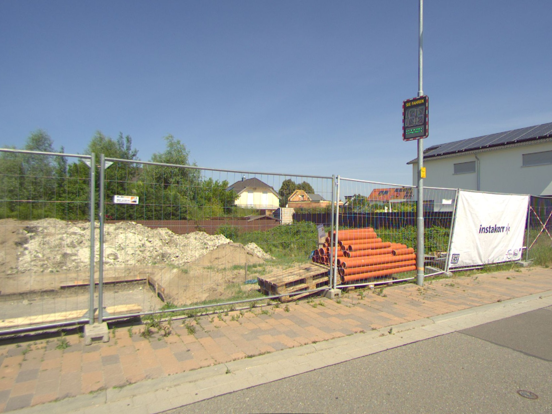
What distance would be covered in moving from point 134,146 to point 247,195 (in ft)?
86.8

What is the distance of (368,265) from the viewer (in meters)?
6.11

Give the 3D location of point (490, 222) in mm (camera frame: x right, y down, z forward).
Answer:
(5352, 360, 8289)

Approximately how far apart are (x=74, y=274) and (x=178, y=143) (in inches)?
748

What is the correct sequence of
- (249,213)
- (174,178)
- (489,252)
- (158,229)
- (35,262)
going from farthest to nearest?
(249,213) > (174,178) > (158,229) > (35,262) > (489,252)

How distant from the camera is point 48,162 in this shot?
3004 cm

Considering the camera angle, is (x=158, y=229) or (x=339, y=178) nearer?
(x=339, y=178)

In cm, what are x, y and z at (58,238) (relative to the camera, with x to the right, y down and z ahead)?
(-1330, 185, 2134)

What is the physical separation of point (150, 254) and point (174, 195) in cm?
1186

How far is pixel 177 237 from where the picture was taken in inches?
945

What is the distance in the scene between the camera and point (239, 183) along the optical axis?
59.8 meters

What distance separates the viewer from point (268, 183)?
195ft

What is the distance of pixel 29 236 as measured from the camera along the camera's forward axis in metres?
21.1

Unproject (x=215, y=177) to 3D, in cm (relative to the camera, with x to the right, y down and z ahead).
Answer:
(-764, -359, 4350)

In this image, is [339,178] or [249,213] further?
[249,213]

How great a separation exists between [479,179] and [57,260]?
26.7m

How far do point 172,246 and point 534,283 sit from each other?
2071cm

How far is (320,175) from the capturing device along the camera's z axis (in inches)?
216

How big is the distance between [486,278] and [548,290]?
1.10 meters

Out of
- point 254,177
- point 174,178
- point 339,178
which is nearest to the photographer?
point 339,178

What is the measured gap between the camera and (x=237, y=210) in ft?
137

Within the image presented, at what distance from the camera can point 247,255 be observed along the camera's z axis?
20.3m

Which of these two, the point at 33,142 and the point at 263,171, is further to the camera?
the point at 33,142
